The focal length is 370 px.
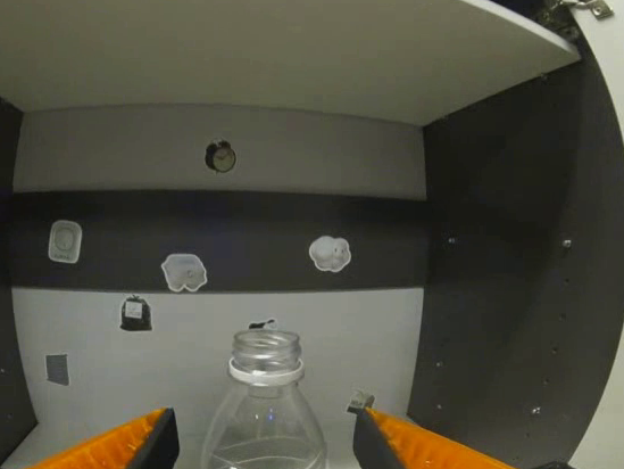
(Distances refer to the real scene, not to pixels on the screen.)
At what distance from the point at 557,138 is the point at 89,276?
446mm

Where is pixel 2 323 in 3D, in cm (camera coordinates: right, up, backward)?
(-31.4, -10.0, -26.1)

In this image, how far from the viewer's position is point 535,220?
10.16 inches

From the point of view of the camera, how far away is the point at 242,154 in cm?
35.8

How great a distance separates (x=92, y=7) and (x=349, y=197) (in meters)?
0.311

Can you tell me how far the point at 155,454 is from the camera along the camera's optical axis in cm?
10.3

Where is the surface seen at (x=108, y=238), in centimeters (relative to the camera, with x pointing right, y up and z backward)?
(-20.0, -0.2, -31.9)

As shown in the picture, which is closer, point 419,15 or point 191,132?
point 419,15

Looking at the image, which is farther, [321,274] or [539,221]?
[321,274]

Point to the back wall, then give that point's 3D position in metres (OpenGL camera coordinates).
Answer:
(214, 362), at (-0.098, -0.149, -0.340)

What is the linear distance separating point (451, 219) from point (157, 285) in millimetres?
313

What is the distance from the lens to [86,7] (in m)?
0.153

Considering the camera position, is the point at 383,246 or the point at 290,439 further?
the point at 383,246

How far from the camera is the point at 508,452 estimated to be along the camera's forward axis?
227 millimetres

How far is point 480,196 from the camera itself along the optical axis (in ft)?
1.076

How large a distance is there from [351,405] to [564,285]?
27.7 cm

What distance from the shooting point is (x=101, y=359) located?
0.312 metres

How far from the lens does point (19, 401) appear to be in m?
0.260
